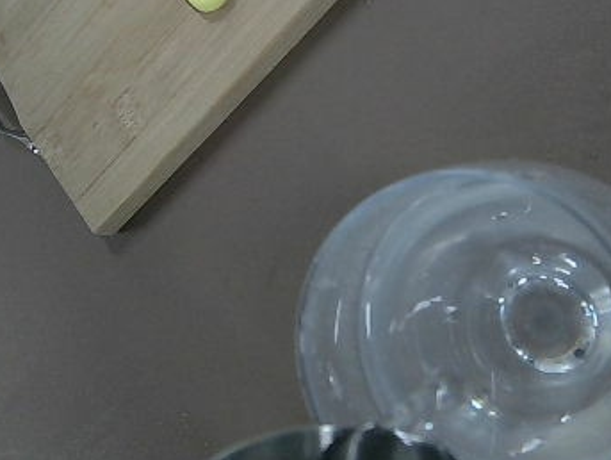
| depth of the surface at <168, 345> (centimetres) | 40.2 |
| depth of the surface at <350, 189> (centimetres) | 36.6 |
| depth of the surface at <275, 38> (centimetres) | 36.8 |
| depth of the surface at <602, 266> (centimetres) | 16.8 |
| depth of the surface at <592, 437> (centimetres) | 15.3 |
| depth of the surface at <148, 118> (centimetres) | 39.3 |
